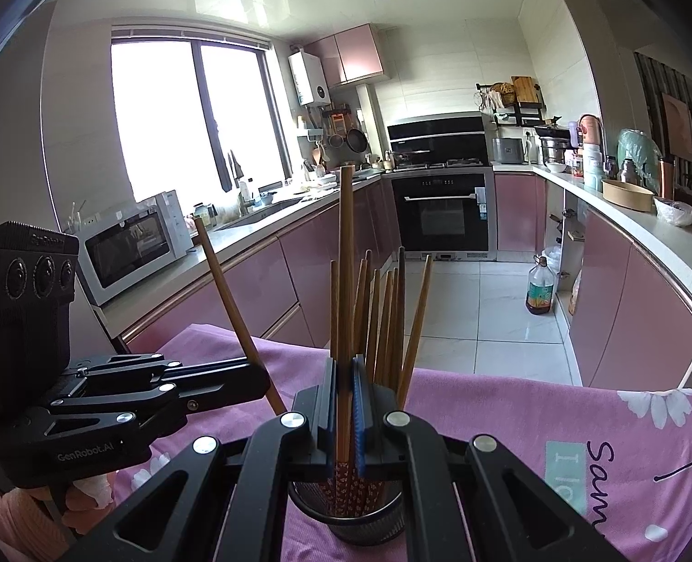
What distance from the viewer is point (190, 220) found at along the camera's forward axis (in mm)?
1215

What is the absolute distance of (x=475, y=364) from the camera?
123.1 cm

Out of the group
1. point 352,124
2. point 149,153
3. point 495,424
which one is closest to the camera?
point 495,424

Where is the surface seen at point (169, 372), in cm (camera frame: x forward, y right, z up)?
(11.4, -8.8, -4.5)

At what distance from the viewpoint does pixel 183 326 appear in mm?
702

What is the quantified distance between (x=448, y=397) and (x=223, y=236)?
104.7 centimetres

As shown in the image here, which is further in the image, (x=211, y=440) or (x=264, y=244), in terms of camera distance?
(x=264, y=244)

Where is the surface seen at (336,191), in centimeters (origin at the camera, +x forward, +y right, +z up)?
(153.8, -5.4, 51.1)

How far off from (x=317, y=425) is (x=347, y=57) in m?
2.83

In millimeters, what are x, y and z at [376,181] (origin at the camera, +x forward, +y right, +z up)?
(2118, 241, 792)

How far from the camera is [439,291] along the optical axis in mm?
1900

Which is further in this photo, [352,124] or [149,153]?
[352,124]

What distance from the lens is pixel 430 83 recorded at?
2064mm

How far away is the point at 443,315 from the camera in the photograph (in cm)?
164.6

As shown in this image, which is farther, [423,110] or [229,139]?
[423,110]

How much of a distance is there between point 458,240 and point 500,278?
0.49 meters

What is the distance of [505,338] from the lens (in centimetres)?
131.9

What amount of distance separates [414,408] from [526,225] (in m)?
2.15

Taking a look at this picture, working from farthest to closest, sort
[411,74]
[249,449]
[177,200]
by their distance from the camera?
[411,74] → [177,200] → [249,449]

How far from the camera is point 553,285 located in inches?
52.15

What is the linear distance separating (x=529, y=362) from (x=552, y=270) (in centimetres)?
61.6

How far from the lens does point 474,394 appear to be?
270 millimetres

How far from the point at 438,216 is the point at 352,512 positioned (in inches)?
88.95
